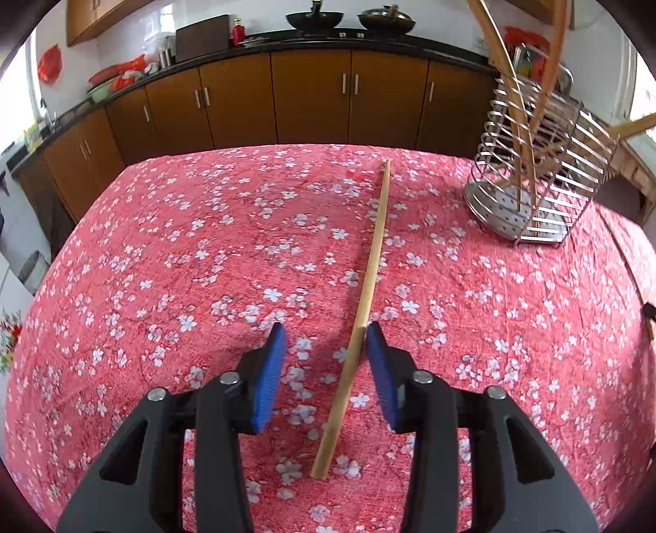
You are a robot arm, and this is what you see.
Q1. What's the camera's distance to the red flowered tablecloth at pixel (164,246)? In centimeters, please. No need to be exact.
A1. Maybe 16 cm.

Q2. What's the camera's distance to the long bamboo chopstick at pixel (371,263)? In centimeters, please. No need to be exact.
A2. Maybe 15 cm.

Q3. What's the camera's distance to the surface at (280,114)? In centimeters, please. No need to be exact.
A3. Maybe 107 cm.

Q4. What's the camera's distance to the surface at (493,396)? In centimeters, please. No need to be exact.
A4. Maybe 6 cm.

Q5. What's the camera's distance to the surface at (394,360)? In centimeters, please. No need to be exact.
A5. Maybe 8 cm.

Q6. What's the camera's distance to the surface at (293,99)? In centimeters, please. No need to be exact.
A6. Maybe 101 cm.

